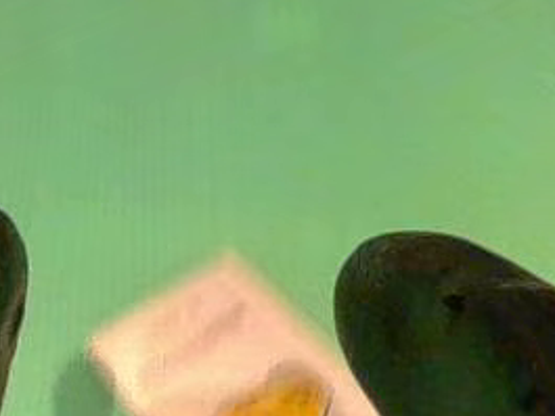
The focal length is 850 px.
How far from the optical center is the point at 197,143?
0.28m

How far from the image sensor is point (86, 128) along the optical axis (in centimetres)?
27.9

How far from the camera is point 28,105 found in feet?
0.94

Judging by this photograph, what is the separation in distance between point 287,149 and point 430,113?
0.168ft

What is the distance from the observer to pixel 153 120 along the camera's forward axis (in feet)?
0.93

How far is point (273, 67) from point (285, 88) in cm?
1.2

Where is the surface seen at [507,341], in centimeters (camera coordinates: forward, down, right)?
(7.6, 1.1, 1.9)

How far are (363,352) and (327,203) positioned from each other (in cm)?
16.1

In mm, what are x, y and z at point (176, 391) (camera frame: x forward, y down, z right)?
(210, 46, -25)

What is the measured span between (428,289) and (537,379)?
17mm

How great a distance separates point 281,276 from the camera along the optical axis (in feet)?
0.79

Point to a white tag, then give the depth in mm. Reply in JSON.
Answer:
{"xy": [246, 402], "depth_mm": 210}

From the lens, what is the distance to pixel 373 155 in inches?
11.00

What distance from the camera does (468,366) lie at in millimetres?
80

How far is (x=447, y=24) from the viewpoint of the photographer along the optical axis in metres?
0.33
